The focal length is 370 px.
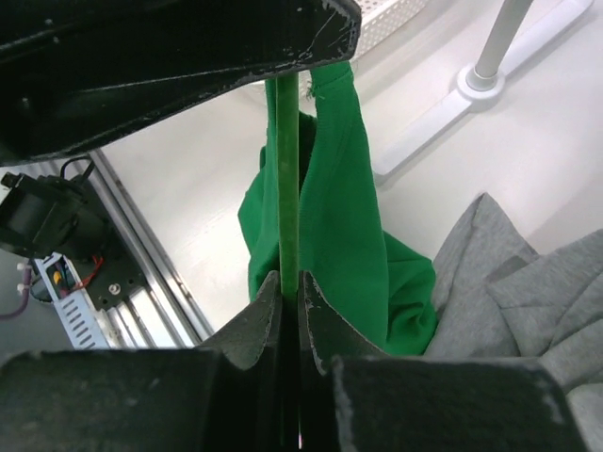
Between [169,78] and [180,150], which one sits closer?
[169,78]

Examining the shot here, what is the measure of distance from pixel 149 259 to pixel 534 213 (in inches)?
18.51

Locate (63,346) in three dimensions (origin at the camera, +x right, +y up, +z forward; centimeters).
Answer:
(-29.6, -14.6, 45.4)

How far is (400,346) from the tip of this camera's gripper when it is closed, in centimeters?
26.0

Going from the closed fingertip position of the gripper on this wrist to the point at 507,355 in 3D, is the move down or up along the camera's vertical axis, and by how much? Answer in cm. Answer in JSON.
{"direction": "down", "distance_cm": 10.1}

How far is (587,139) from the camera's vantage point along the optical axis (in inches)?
17.06

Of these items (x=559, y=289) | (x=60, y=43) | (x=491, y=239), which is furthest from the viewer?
(x=491, y=239)

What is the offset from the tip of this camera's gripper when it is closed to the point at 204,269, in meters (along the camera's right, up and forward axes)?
(-0.117, -0.031, 0.311)

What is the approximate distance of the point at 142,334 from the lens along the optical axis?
0.443 meters

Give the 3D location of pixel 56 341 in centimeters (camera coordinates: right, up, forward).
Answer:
(-30.8, -14.1, 45.8)

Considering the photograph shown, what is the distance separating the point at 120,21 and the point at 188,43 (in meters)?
0.014

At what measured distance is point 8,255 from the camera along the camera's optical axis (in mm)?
506

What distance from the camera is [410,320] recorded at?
375 millimetres

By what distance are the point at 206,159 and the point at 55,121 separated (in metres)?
0.445

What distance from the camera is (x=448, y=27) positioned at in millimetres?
511

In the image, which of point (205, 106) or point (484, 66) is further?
point (205, 106)

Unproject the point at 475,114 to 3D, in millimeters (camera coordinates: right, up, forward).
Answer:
(221, 146, 466)

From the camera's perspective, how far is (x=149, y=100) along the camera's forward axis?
82 millimetres

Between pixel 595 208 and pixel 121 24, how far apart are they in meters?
0.498

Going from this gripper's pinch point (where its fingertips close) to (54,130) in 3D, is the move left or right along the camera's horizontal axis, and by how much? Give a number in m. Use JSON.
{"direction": "left", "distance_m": 0.048}

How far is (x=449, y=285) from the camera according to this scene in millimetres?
404

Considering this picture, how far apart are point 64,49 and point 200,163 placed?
45.3cm

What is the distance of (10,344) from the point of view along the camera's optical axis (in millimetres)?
467

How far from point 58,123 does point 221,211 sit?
408 mm

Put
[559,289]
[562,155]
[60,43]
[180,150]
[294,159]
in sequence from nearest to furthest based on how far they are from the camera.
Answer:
[60,43], [294,159], [559,289], [562,155], [180,150]

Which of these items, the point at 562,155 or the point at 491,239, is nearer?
the point at 491,239

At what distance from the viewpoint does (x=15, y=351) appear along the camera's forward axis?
0.462 meters
